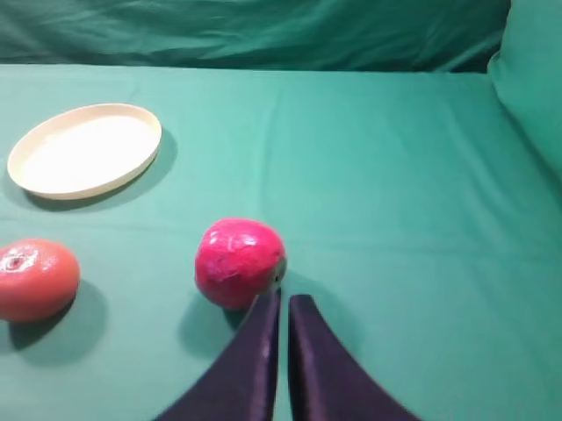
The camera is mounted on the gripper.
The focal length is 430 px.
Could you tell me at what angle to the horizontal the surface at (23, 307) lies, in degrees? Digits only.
74

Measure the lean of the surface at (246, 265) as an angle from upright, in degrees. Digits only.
50

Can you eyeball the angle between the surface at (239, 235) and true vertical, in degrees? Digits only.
81

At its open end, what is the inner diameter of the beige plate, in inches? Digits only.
7

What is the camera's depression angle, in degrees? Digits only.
46

